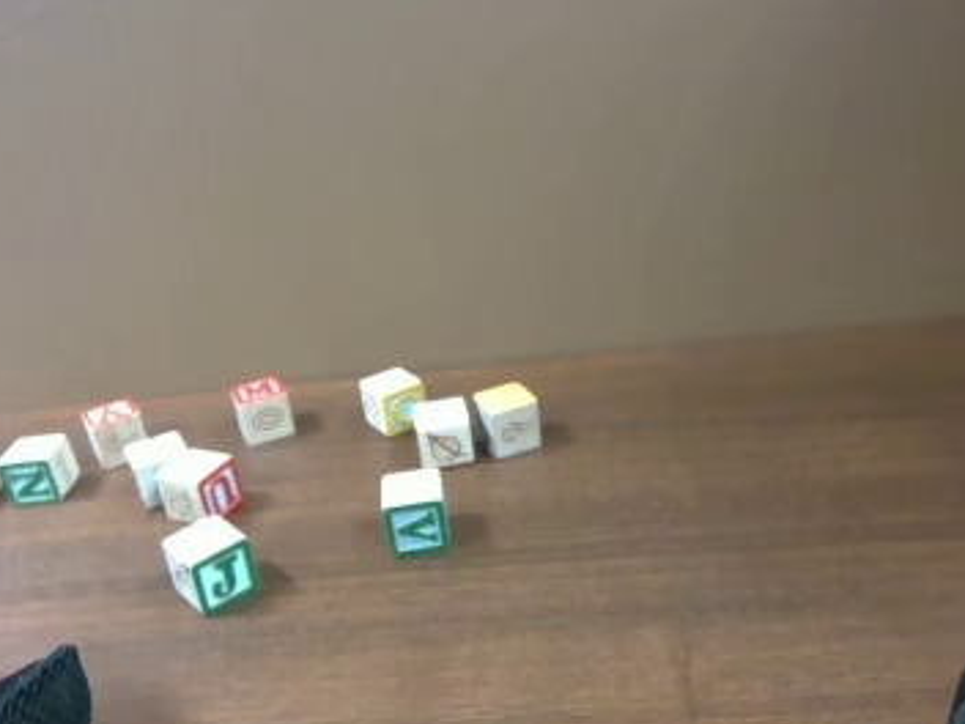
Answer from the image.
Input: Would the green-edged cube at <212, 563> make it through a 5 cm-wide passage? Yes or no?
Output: yes
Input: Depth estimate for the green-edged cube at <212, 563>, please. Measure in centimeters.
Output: 41 cm
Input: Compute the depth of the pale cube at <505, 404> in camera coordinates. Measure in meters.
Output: 0.51 m
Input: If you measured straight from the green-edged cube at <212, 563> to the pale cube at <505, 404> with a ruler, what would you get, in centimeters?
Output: 18 cm
